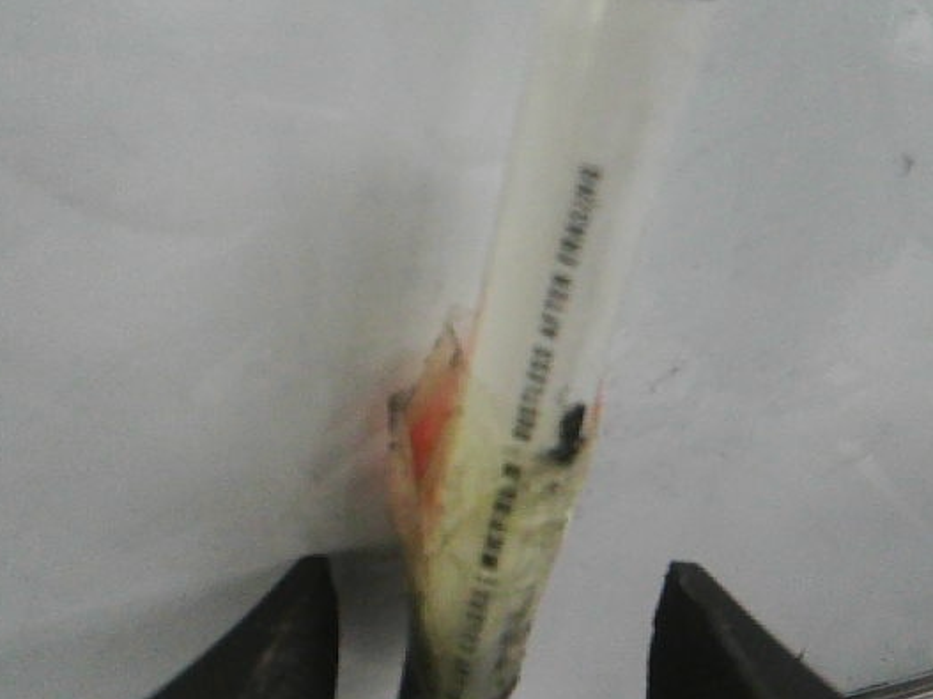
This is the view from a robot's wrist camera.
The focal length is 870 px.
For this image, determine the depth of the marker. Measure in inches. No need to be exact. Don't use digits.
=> Four inches.
